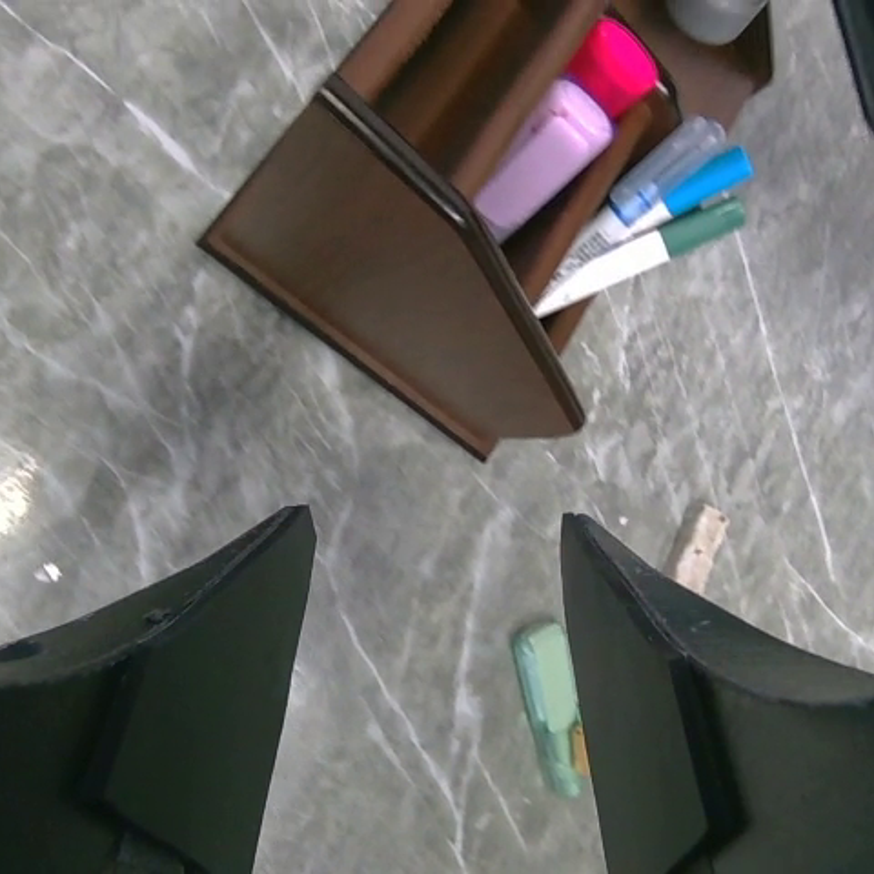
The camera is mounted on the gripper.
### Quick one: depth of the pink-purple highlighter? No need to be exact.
about 20cm

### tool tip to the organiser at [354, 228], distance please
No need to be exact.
about 9cm

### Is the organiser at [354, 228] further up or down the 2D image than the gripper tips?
up

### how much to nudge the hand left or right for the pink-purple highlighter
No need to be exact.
3cm to the right

